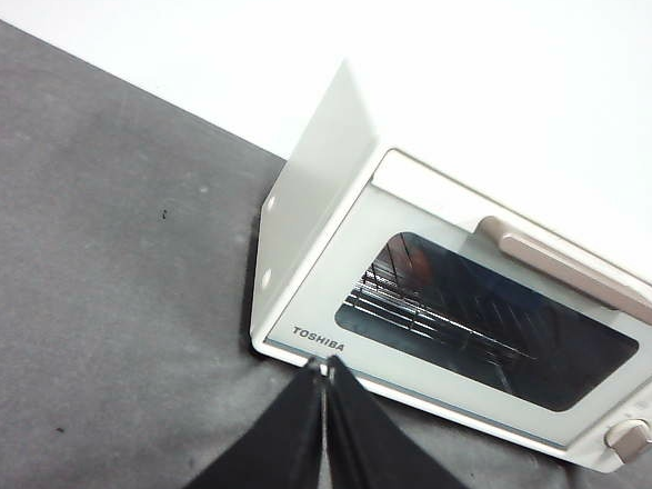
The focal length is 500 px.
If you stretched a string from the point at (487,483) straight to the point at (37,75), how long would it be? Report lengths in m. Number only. 0.606
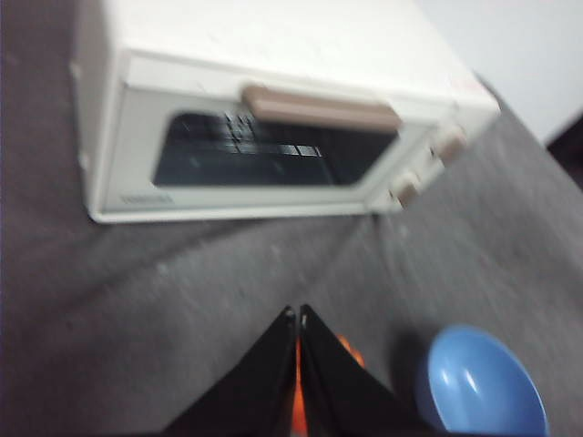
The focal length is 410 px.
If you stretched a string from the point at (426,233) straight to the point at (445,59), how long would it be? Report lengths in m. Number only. 0.245
